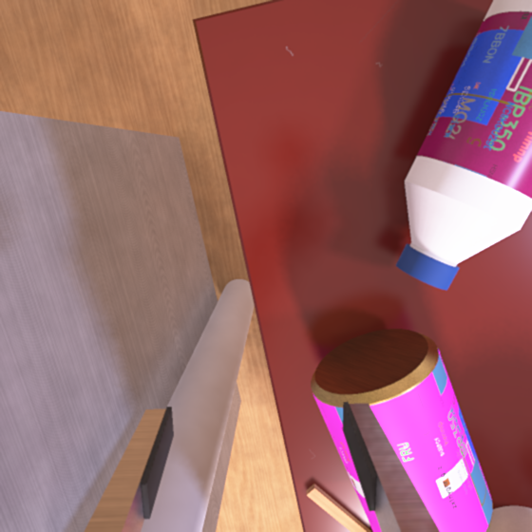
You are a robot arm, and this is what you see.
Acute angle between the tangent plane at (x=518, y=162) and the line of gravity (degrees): 85
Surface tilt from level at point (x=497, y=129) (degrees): 24
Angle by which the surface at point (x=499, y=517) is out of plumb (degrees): 7
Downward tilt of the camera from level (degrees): 75
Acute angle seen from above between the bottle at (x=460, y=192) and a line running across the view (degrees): 67
